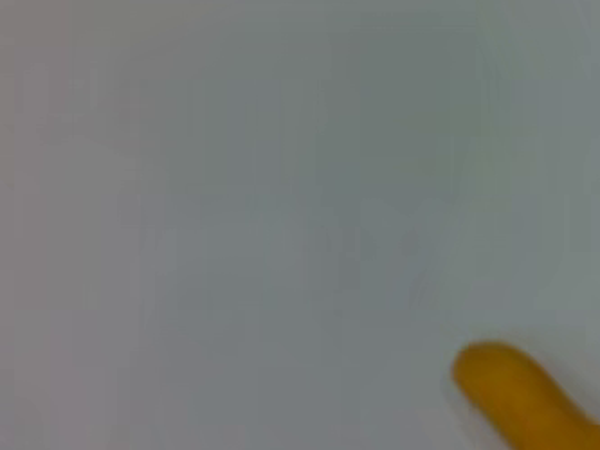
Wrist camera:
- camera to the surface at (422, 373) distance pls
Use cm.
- Roughly 25.6 cm from the viewpoint.
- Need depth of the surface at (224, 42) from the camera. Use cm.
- 32.6 cm or so.
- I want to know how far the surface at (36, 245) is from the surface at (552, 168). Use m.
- About 0.143 m.
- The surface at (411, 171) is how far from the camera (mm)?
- Close to 284 mm.
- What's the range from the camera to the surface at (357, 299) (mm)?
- The depth is 271 mm.
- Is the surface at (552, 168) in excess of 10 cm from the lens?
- Yes.
